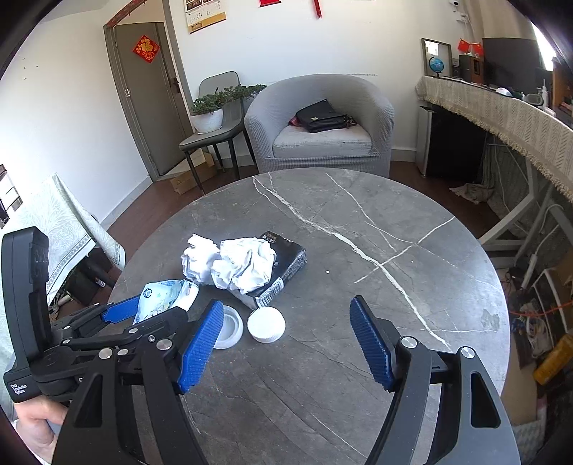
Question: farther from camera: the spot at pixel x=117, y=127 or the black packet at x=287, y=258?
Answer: the spot at pixel x=117, y=127

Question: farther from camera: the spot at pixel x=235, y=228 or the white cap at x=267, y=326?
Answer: the spot at pixel x=235, y=228

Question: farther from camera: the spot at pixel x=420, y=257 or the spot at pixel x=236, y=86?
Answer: the spot at pixel x=236, y=86

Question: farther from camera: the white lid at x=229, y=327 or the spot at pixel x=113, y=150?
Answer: the spot at pixel x=113, y=150

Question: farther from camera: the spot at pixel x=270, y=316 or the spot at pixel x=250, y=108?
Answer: the spot at pixel x=250, y=108

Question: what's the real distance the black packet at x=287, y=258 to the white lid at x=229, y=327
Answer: 8.2 cm

